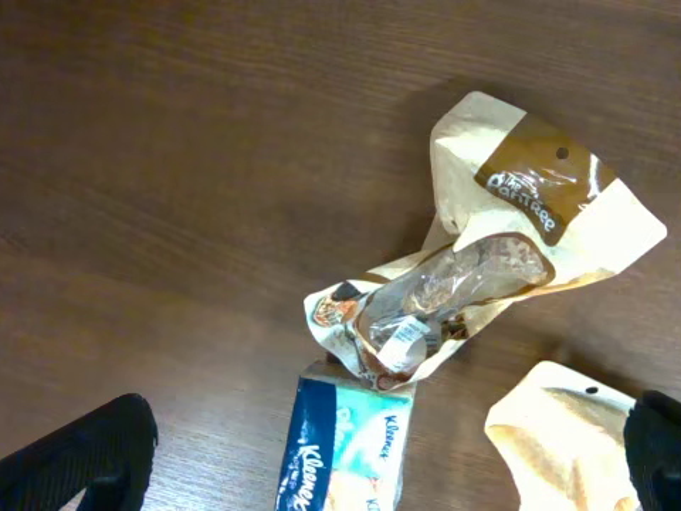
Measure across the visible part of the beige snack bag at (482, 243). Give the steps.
Physical size ~ 20.3 cm
Edges: (349, 370), (584, 147)
Size in the image = sqrt((584 - 349)**2 + (370 - 147)**2) = 324 px
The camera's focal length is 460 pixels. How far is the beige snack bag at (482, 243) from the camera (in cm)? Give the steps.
Distance from the camera = focal length * physical size / size in the image = 460 * 20.3 / 324 = 28.8 cm
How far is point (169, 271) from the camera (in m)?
0.357
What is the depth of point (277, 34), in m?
0.349
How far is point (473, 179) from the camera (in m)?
0.289
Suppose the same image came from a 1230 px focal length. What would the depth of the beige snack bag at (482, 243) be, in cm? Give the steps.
Distance from the camera = focal length * physical size / size in the image = 1230 * 20.3 / 324 = 77.1 cm
